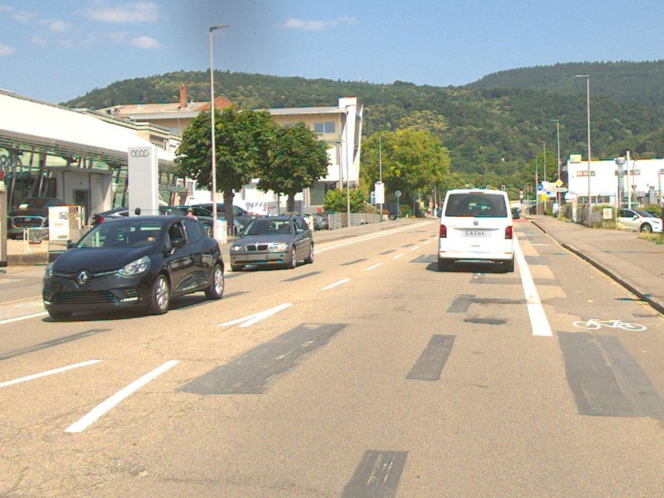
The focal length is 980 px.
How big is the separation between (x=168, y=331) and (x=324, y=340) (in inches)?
88.5

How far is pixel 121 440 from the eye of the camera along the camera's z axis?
684cm

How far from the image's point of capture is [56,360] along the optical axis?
10.5 m

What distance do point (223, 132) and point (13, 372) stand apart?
3741 centimetres

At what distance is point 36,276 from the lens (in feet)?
85.3

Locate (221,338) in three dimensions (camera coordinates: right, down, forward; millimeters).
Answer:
(-1308, 1011, 11867)

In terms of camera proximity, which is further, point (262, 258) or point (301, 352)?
point (262, 258)

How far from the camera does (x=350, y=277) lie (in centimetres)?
2224

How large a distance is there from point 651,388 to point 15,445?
5454 mm

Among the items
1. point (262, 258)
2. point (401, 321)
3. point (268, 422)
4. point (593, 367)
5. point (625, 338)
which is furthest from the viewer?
point (262, 258)

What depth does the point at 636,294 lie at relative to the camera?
18050 mm

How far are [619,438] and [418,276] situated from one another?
15844mm

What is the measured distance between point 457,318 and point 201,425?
7.24 m

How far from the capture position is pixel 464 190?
2334 cm

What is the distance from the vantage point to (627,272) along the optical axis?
72.3 ft

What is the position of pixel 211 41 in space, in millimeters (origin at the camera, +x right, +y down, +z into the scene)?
(-5187, -8546, 42677)

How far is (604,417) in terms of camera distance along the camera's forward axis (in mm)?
7538

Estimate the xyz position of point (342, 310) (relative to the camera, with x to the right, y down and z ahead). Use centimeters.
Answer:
(16, 90, 1513)

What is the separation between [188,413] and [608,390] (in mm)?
3691

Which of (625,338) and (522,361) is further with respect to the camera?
(625,338)

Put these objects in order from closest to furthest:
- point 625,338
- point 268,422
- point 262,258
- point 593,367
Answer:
point 268,422 → point 593,367 → point 625,338 → point 262,258

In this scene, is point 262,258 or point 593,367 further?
point 262,258

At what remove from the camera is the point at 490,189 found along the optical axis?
909 inches
